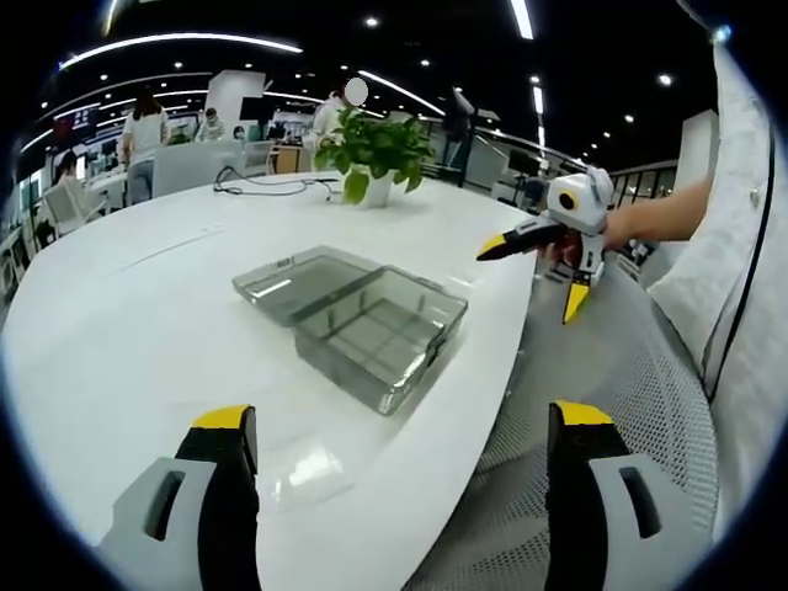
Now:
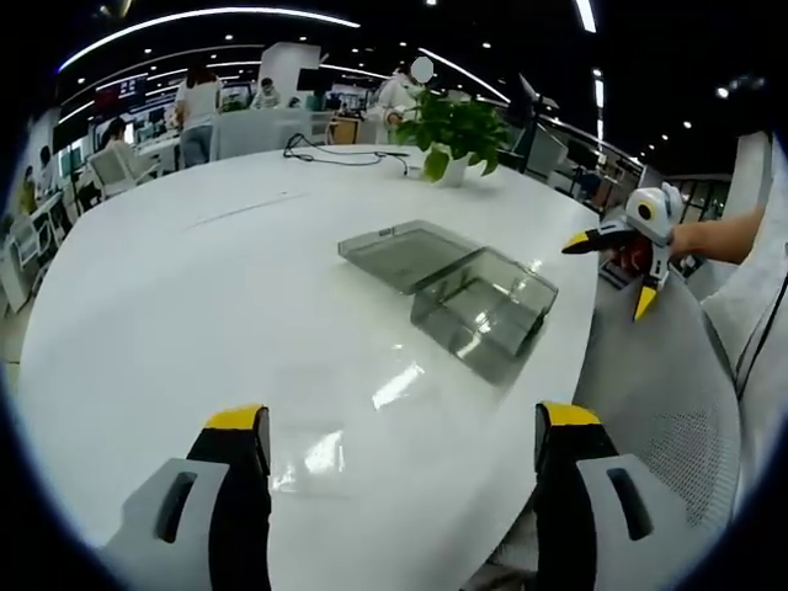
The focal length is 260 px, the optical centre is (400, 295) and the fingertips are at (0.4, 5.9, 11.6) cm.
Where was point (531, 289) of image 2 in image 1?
[436, 305]
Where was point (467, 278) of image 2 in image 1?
[366, 302]
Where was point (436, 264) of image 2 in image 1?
[328, 290]
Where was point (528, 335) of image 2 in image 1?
[429, 356]
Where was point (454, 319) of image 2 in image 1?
[336, 349]
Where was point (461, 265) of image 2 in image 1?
[354, 289]
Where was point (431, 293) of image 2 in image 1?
[316, 323]
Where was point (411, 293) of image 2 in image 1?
[290, 325]
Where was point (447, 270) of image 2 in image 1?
[333, 296]
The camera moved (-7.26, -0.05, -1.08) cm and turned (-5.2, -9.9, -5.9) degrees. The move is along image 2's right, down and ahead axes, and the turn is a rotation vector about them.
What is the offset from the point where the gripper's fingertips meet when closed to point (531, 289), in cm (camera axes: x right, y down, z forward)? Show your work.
In image 1: (436, 305)
Lens distortion: too large to triangulate
Estimated depth: about 31.0 cm
Right of the camera: about 17.2 cm
Down from the camera: about -0.7 cm
Offset = (right, down, depth) - fingertips = (17.2, -0.7, 31.0) - (0.4, 5.9, 11.6) = (16.8, -6.6, 19.4) cm
Would closing now pinch that exact spot? no
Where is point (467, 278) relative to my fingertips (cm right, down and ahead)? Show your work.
In image 1: (366, 302)
Lens distortion: small
Without the rotation = (366, 302) rotated by (5.2, 9.9, 5.9) degrees = (412, 277)
Shift in x = 412 - 467 = -55 px
Pixels from centre = 412 - 400 = 12 px
Depth = (focal length * move right - pixels from centre * move ahead) / shift = (260 * (-7.26) - 12 * (-1.08)) / (-55) = (-1887.6 - (-12.96)) / (-55) = -1874.64 / (-55) = 34.1 cm
Right of the camera: about 9.0 cm
Down from the camera: about -2.2 cm
Offset = (right, down, depth) - fingertips = (9.0, -2.2, 34.1) - (0.4, 5.9, 11.6) = (8.6, -8.1, 22.5) cm
Would closing now pinch that exact spot? no
